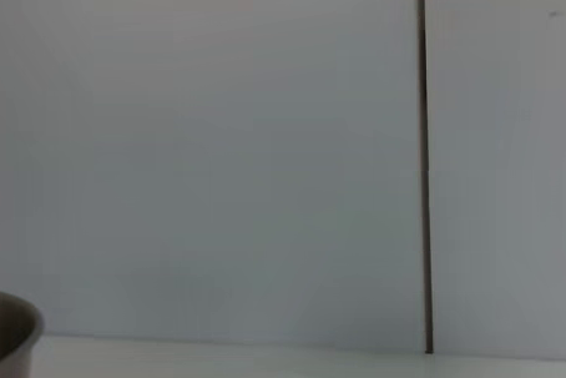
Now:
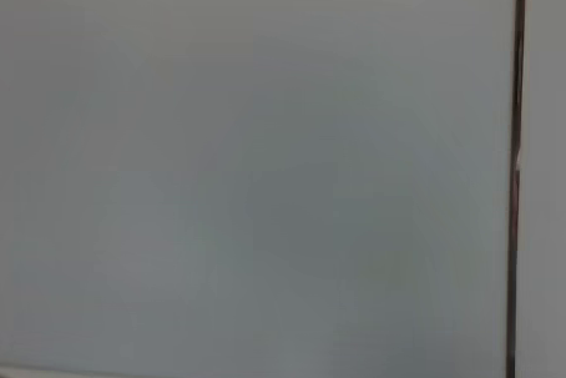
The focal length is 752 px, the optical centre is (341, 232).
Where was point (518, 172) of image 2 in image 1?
[427, 151]
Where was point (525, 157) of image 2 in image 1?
[433, 138]
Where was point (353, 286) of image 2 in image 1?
[298, 251]
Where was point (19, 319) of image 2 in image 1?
[18, 291]
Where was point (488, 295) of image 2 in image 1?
[408, 254]
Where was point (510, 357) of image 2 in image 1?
[429, 306]
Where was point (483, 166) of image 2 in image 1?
[399, 147]
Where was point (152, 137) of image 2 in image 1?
[128, 130]
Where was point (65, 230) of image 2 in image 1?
[56, 212]
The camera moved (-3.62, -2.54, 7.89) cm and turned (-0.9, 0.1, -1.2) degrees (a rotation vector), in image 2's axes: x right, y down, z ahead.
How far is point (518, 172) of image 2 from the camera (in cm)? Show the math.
Match in image 1: (427, 151)
Lens distortion: small
With the camera's turn undone = (427, 151) rotated by (0.9, -0.1, 1.2) degrees = (428, 141)
Shift in x = 428 - 518 = -90 px
Pixels from centre = 428 - 341 = 87 px
Depth = (focal length * move right - pixels from centre * move ahead) / shift = (752 * (-3.62) - 87 * 7.89) / (-90) = (-2722.24 - 686.43) / (-90) = -3408.67 / (-90) = 37.9 cm
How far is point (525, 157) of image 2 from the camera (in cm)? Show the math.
Match in image 1: (433, 138)
Lens distortion: small
With the camera's turn undone = (433, 138) rotated by (0.9, -0.1, 1.2) degrees = (434, 128)
Shift in x = 434 - 525 = -91 px
Pixels from centre = 434 - 341 = 93 px
Depth = (focal length * move right - pixels from centre * move ahead) / shift = (752 * (-3.62) - 93 * 7.89) / (-91) = (-2722.24 - 733.77) / (-91) = -3456.01 / (-91) = 38.0 cm
